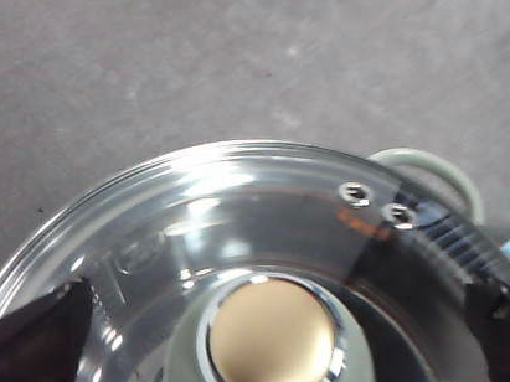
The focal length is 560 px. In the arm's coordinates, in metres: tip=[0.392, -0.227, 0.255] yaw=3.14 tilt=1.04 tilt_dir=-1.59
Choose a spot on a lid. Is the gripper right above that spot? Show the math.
Lid: pixel (276, 282)
Where the gripper would land: (278, 365)
Error right in the picture ≈ -0.001 m
Error up in the picture ≈ 0.028 m
Picture right, in the arm's axes = (cos(yaw), sin(yaw)) = (cos(3.14), sin(3.14)) = (-1.000, 0.002)
Picture up, in the arm's axes = (-sin(yaw), cos(yaw)) = (-0.002, -1.000)
Move = error right × picture right + error up × picture up = -0.001 × (-1.000, 0.002) + 0.028 × (-0.002, -1.000) = (0.001, -0.028) m
Goal = tip + move = (0.392, -0.227) + (0.001, -0.028) = (0.393, -0.255) m
Distance to move = √(0.001² + (-0.028)²) = 0.028 m
Lined up (within 0.02 m)? 0.028 ≥ 0.02, so no
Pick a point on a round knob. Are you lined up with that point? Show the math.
Round knob: pixel (273, 331)
Where the gripper would land: (278, 365)
Error right in the picture ≈ -0.002 m
Error up in the picture ≈ 0.011 m
Picture right, in the arm's axes = (cos(yaw), sin(yaw)) = (cos(3.14), sin(3.14)) = (-1.000, 0.002)
Picture up, in the arm's axes = (-sin(yaw), cos(yaw)) = (-0.002, -1.000)
Move = error right × picture right + error up × picture up = -0.002 × (-1.000, 0.002) + 0.011 × (-0.002, -1.000) = (0.002, -0.011) m
Goal = tip + move = (0.392, -0.227) + (0.002, -0.011) = (0.394, -0.238) m
Distance to move = √(0.002² + (-0.011)²) = 0.011 m
Lined up (within 0.02 m)? 0.011 < 0.02, so yes
